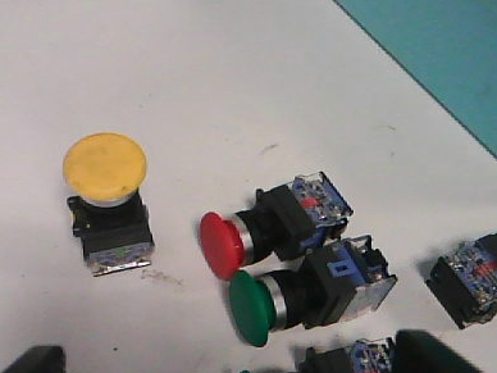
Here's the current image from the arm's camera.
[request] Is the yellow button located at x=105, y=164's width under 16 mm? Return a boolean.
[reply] False
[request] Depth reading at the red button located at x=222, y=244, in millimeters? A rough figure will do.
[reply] 309
